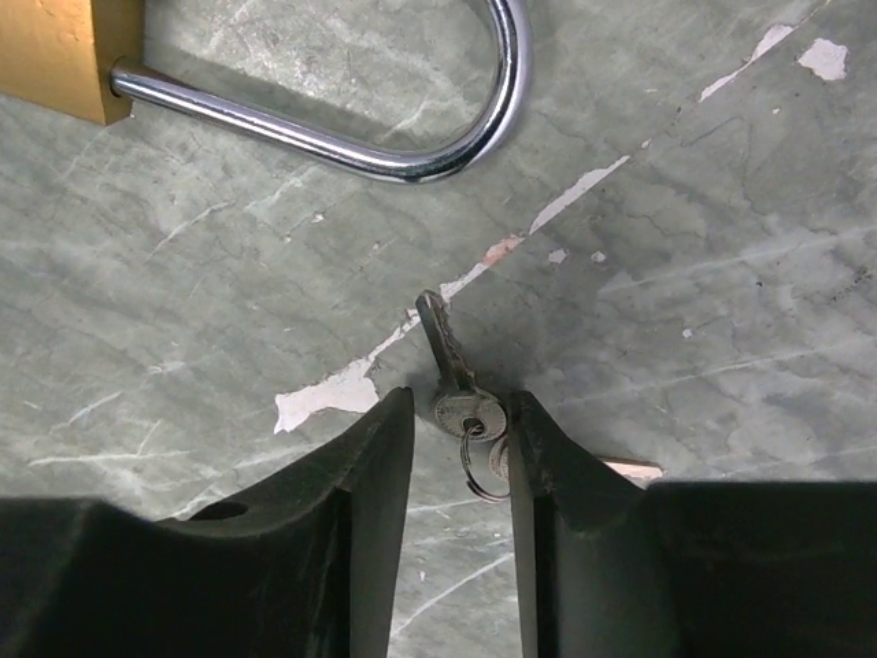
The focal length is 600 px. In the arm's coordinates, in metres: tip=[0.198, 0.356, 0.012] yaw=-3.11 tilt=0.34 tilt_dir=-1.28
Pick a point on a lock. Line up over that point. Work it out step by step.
Lock: pixel (52, 51)
Where the gripper would land: (462, 398)
Offset right in the image ≈ -0.064 m
Offset up in the image ≈ 0.082 m
Image right, in the arm's axes = (cos(yaw), sin(yaw)) = (cos(-3.11), sin(-3.11)) = (-1.000, -0.032)
Image up, in the arm's axes = (-sin(yaw), cos(yaw)) = (0.032, -1.000)
Move = offset right × image right + offset up × image up = -0.064 × (-1.000, -0.032) + 0.082 × (0.032, -1.000) = (0.067, -0.080) m
New position = tip + move = (0.198, 0.356) + (0.067, -0.080) = (0.265, 0.276) m
Distance to move = √(0.067² + (-0.080)²) = 0.104 m
Lined up before the move (within 0.02 m)? 0.104 ≥ 0.02, so no
